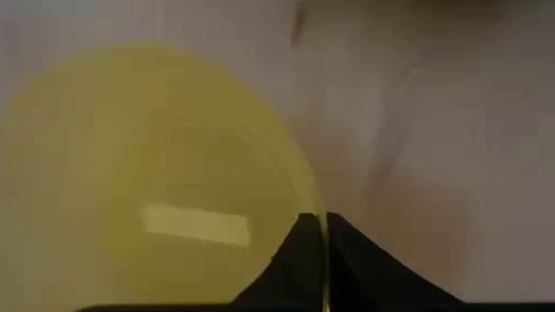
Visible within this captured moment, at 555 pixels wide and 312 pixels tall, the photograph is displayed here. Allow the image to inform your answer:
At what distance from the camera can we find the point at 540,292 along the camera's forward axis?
14.5 cm

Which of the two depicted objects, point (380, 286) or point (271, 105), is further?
point (271, 105)

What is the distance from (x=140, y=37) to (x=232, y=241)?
98 mm

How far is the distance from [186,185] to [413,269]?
104 millimetres

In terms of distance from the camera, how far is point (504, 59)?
0.485 ft

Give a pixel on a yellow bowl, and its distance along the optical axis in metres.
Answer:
[135,188], 0.158 metres

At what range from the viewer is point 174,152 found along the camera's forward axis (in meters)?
0.156

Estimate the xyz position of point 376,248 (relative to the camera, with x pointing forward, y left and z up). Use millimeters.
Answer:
(79, -22, -21)

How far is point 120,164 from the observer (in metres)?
0.157

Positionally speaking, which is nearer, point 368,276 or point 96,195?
point 368,276

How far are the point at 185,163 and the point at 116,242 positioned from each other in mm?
46

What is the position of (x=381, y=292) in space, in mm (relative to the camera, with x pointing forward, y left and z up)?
(60, -18, -24)

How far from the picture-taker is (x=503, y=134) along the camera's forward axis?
0.147 m

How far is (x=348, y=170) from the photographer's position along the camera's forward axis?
0.500ft

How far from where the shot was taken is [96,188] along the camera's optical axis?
6.18 inches

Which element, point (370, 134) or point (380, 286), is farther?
point (370, 134)

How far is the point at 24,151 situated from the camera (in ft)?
0.509

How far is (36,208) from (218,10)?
115 millimetres
